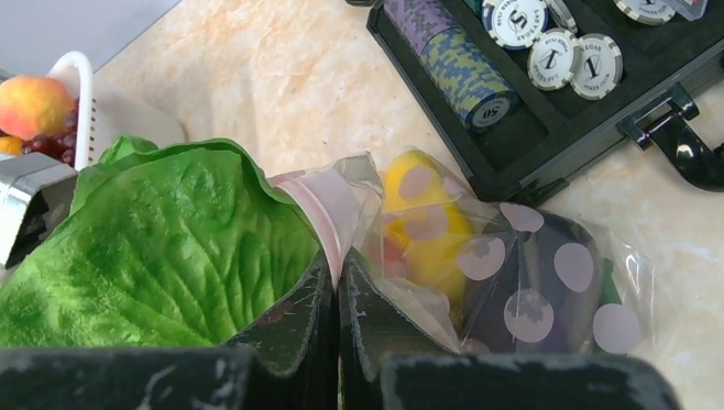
What's the depth of the dark eggplant at pixel (528, 294) in this frame? No need to be exact.
=> Its depth is about 258mm.
How far does the bag at pixel (587, 254) sit from the yellow fruit at pixel (414, 213)? No need to be exact.
=> Estimated: 101mm.
Who's closer to the camera, the pink zipper at pixel (329, 213) or the yellow fruit at pixel (414, 213)?
=> That would be the pink zipper.
